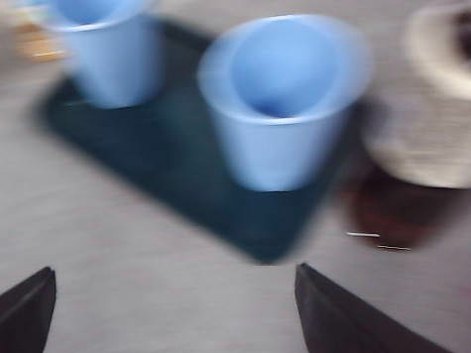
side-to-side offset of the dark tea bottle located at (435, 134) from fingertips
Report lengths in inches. 4.6 inches right
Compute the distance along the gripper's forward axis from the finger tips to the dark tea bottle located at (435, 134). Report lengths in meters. 0.090 meters
